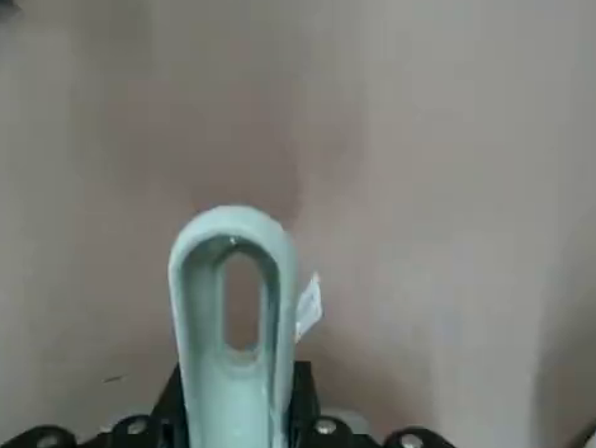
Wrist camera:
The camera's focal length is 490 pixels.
the surface at (x=427, y=116) range from camera: 23.5 centimetres.
distance the surface at (x=427, y=116) to the surface at (x=310, y=142): 5.7 centimetres.
farther one between the surface at (x=335, y=48) and the surface at (x=135, y=401): The surface at (x=135, y=401).
